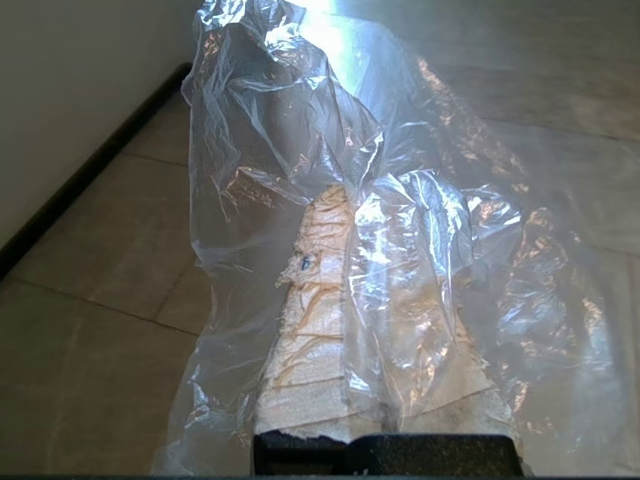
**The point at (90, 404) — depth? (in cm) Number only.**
81.1

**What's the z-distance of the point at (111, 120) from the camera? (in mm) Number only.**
1215

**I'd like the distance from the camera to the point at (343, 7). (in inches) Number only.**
69.0

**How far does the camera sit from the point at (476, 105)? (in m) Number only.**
1.293

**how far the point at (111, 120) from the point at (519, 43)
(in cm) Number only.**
121.9

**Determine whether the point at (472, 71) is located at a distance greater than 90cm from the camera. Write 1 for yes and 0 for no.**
1

